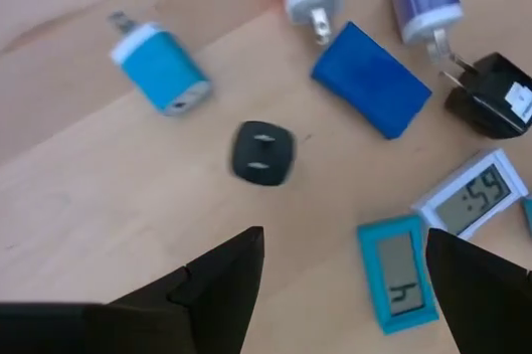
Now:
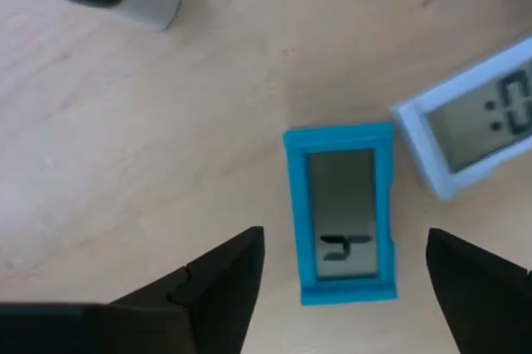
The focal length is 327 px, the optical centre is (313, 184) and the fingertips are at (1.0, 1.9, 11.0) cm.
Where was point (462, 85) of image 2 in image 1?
[449, 191]
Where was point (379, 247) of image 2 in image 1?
[422, 288]
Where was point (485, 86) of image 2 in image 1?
[460, 190]
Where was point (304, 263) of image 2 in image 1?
[382, 307]
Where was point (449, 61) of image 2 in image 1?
[436, 176]
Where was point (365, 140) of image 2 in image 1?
[406, 227]
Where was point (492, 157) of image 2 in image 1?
[472, 225]
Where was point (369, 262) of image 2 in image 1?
[418, 299]
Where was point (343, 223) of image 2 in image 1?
[400, 278]
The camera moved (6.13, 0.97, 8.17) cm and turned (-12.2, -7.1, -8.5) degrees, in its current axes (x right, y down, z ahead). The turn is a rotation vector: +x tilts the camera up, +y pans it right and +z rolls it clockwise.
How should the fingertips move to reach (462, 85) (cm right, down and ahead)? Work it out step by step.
Same point in image 1: (449, 191)
Lens distortion: small
Corrected for the turn = (449, 191) rotated by (12.2, 7.1, 8.5) degrees = (504, 144)
Parallax in y = 144 - 85 = 59 px
Pixels from centre = 144 - 184 = -40 px
Depth = (focal length * move down - pixels from centre * move ahead) / parallax = (327 * 0.97 - (-40) * 8.17) / 59 = (317.19 - (-326.8)) / 59 = 643.99 / 59 = 10.9 cm
Right of the camera = (x - centre x) * depth / focal length = (462 - 313) * 10.9 / 327 = 5.0 cm
Down from the camera = (y - centre y) * depth / focal length = (85 - 184) * 10.9 / 327 = -3.3 cm
From the fingertips = (right, down, depth) - fingertips = (5.0, -3.3, 10.9) - (1.0, 1.9, 11.0) = (4.0, -5.2, -0.1) cm
Between the fingers? no
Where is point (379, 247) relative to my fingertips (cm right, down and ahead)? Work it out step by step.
Same point in image 1: (422, 288)
Lens distortion: small
Corrected for the turn = (422, 288) rotated by (12.2, 7.1, 8.5) degrees = (451, 236)
Parallax in x = 451 - 379 = 72 px
Pixels from centre = 451 - 313 = 138 px
Depth = (focal length * move right - pixels from centre * move ahead) / parallax = (327 * 6.13 - 138 * 8.17) / 72 = (2004.51 - 1127.46) / 72 = 877.05 / 72 = 12.2 cm
Right of the camera = (x - centre x) * depth / focal length = (379 - 313) * 12.2 / 327 = 2.5 cm
Down from the camera = (y - centre y) * depth / focal length = (247 - 184) * 12.2 / 327 = 2.4 cm
From the fingertips = (right, down, depth) - fingertips = (2.5, 2.4, 12.2) - (1.0, 1.9, 11.0) = (1.5, 0.5, 1.2) cm
Between the fingers? maybe
